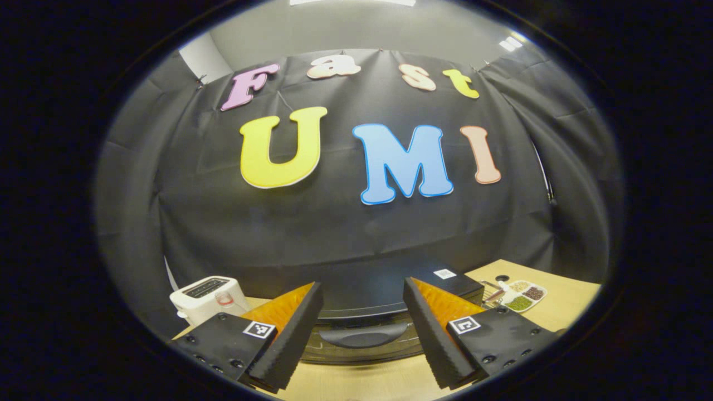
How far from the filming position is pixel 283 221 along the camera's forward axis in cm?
55.9

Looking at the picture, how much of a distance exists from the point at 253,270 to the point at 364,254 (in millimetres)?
416

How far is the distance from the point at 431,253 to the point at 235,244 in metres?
0.722

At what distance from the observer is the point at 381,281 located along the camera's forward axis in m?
0.316

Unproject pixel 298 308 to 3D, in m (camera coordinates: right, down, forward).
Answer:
(-0.039, 0.081, 0.096)

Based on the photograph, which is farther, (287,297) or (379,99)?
(379,99)

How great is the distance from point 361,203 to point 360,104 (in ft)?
1.491

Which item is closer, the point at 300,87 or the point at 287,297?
the point at 287,297

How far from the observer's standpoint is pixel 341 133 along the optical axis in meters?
0.602

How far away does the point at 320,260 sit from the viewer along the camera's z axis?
1.862 feet

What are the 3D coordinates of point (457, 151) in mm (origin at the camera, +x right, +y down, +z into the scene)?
(429, -253, 638)

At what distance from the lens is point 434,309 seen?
8.6 centimetres

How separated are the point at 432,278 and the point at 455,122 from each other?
30.33 inches

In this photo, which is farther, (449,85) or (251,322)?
(449,85)

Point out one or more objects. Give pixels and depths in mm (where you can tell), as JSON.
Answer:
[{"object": "wooden table", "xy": [562, 301]}, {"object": "divided dish", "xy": [522, 296]}, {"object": "white toaster", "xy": [209, 297]}, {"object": "oven", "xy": [384, 312], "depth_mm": 206}]

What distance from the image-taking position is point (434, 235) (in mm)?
596

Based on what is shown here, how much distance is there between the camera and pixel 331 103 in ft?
2.014

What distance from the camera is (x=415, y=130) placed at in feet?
2.072
